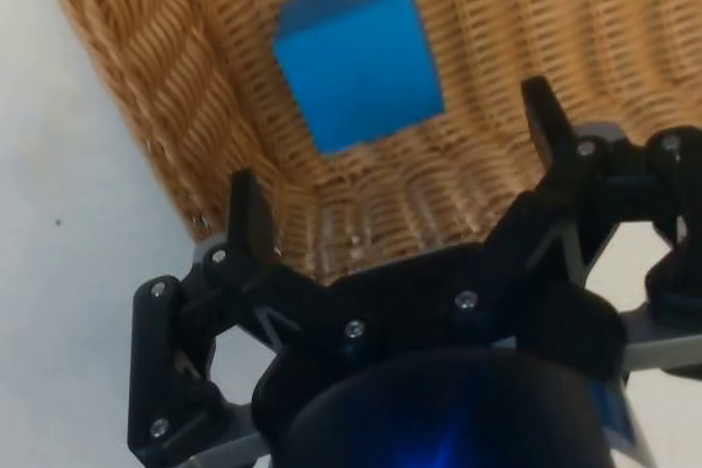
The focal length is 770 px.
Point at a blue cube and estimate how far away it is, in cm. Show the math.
Location: (358, 55)
Edge pixels: (286, 82), (425, 33)
Apparent size = √((425 − 286)² + (82 − 33)²) = 147 px
True size ≈ 5.1 cm
Depth = focal length × true size ÷ apparent size = 770 × 5.1 ÷ 147 = 26.7 cm
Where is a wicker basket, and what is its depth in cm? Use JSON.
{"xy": [178, 145], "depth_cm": 30.9}
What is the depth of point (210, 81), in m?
0.330
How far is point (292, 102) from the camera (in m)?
0.343
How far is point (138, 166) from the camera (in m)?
0.384
